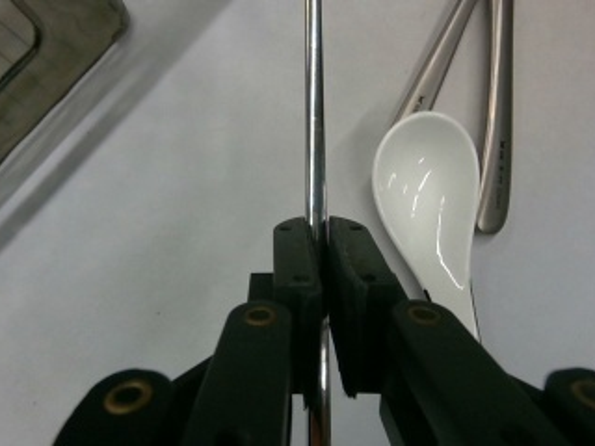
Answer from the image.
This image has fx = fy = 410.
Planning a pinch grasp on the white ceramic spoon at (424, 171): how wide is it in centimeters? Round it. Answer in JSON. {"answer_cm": 4}
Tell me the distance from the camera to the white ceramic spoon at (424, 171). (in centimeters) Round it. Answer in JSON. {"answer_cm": 16}
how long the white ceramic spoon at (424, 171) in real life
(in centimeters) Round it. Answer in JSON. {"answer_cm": 7}
